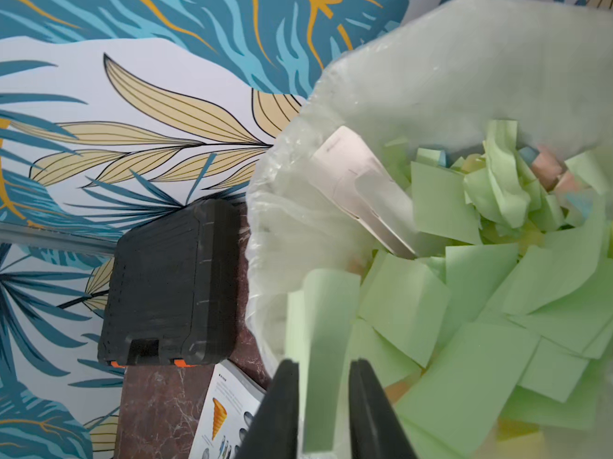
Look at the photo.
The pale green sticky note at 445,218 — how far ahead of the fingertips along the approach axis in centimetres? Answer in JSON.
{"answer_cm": 13.5}
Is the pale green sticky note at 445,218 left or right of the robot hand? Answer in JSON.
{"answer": "right"}
